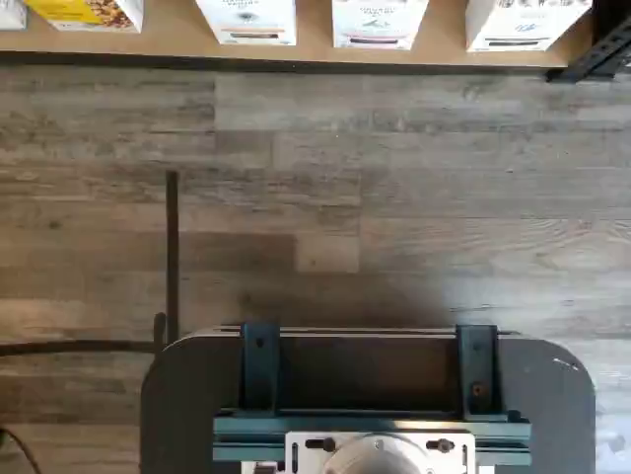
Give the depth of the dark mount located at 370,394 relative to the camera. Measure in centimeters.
63.0 cm
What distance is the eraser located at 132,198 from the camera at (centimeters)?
not in frame
